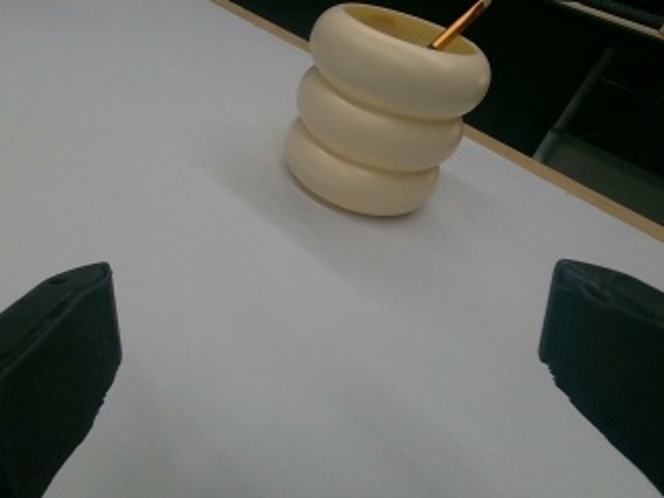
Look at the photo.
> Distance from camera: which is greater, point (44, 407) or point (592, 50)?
point (592, 50)
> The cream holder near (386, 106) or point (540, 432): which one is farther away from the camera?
cream holder near (386, 106)
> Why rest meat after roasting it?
Resting lets the juices settle so the meat stays moist when it's cut.
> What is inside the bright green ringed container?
The container is cream, with a thin stick inside.
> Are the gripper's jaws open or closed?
Open, with nothing between them.
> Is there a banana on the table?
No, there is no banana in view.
